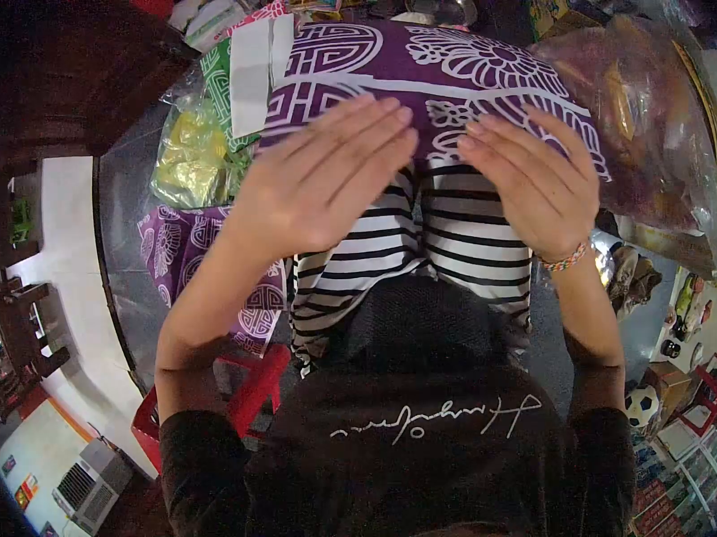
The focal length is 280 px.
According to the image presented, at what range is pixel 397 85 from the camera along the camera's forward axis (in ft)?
0.58

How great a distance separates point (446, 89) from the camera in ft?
0.58

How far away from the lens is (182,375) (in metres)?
0.22

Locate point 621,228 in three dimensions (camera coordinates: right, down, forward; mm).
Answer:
(831, -138, 572)

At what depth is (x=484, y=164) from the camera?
14.8 cm

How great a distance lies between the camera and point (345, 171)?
14.1 centimetres

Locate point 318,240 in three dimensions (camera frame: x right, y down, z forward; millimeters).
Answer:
(-21, -15, 144)

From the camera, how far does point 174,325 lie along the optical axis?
0.710ft

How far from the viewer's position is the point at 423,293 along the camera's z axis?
323 millimetres

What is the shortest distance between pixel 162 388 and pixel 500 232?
0.37 meters

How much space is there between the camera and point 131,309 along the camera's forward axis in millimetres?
874

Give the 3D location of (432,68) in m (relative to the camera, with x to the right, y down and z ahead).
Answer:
(0.060, -0.172, 0.184)

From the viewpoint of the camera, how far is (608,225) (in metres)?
0.60
